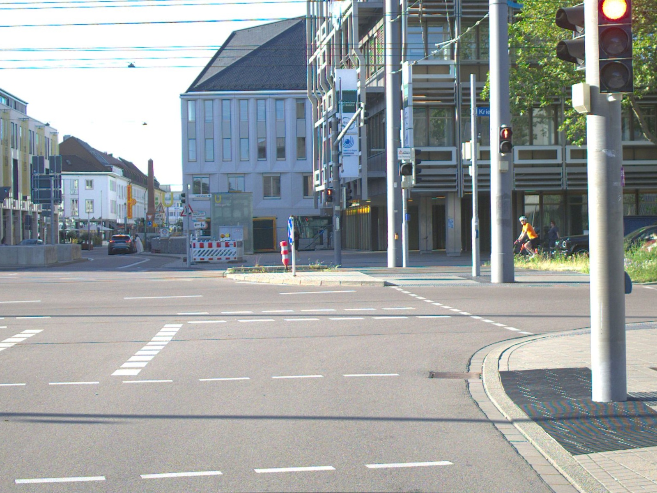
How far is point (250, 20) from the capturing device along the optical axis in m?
37.1

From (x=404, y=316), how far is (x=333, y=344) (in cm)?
468

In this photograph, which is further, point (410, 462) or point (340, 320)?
point (340, 320)

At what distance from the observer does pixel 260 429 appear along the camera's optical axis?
10097mm

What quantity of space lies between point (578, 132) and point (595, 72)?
816 cm

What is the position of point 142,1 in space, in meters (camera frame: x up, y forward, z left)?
(5.87, 33.91, 4.49)

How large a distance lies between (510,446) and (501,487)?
137 cm

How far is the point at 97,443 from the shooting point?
377 inches

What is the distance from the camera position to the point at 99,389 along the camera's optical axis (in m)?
12.5

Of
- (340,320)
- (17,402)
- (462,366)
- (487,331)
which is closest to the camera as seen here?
(17,402)

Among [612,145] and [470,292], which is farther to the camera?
[612,145]

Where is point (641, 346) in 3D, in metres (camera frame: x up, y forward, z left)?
(-1.15, 16.25, -3.61)

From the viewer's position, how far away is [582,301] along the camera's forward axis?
24560 millimetres

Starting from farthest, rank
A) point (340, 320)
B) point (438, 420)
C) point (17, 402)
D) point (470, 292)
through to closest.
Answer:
point (470, 292) > point (340, 320) > point (17, 402) > point (438, 420)

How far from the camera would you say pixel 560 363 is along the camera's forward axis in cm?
1455

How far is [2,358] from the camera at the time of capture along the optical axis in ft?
50.7

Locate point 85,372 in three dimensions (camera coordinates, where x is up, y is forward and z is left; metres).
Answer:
(-1.24, 13.84, 2.39)

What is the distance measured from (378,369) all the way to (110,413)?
3.82m

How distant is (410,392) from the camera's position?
486 inches

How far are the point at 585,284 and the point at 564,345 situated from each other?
12.2 metres

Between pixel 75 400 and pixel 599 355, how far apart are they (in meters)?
6.11

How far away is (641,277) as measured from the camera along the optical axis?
99.5ft

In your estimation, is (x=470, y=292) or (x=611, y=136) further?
(x=611, y=136)
